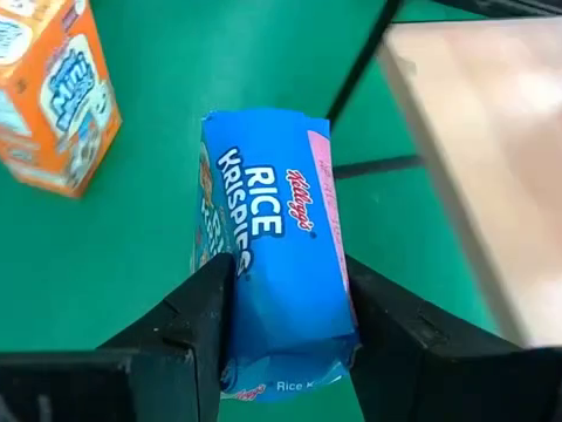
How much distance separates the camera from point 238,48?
About 34.9 cm
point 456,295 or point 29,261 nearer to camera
Point 29,261
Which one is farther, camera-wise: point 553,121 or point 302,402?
Point 302,402
